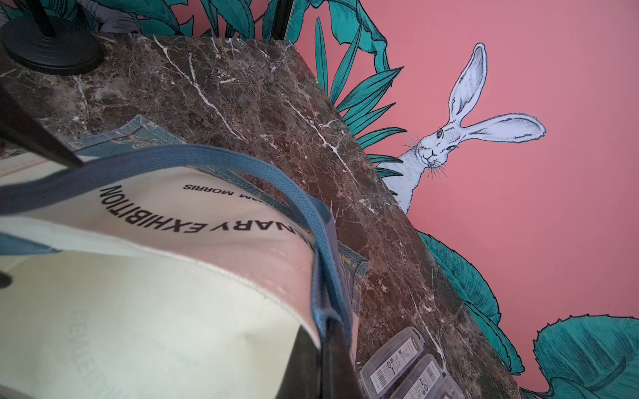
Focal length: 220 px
Give the two-axis move, ignoring depth, that centers the gripper on the white label seen at (404,353). Measure in meters. Use a full sentence.
=> Before approaching the white label seen at (404,353), the arm must first move 0.149 m to the right and 0.295 m down.
What's the range from the camera to the white label seen at (404,353) in meters? Use a full sentence.
=> The range from the camera to the white label seen at (404,353) is 0.381 m.
